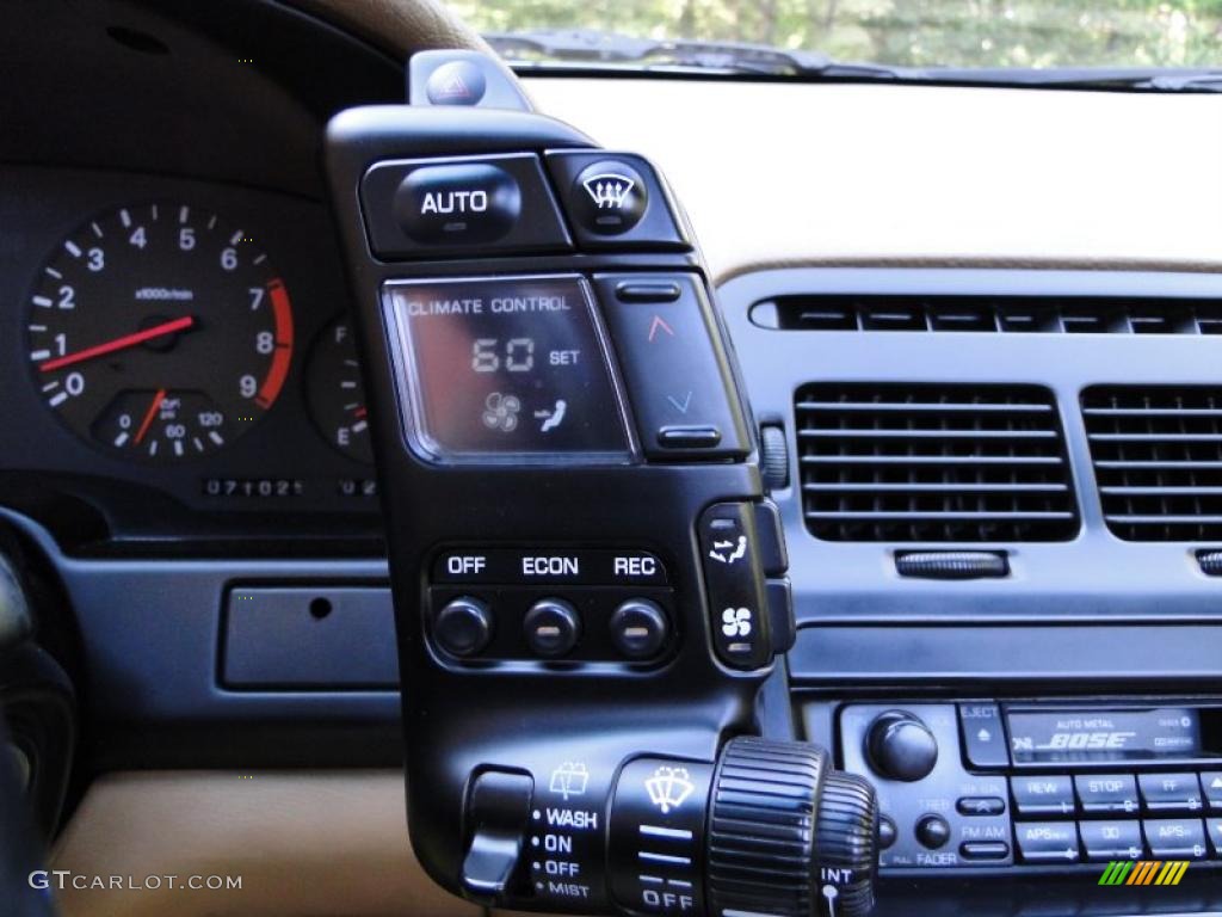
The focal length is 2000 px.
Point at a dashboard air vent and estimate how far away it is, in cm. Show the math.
Position in the image: (932, 465)
Edges: (798, 453), (1069, 474)
Size in the image = √((1069 - 798)² + (474 - 453)²) = 272 px
True size ≈ 10.3 cm
Distance = focal length · true size / size in the image = 2000 · 10.3 / 272 = 75.7 cm
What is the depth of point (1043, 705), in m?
0.734
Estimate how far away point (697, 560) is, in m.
0.630
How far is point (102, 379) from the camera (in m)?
0.824
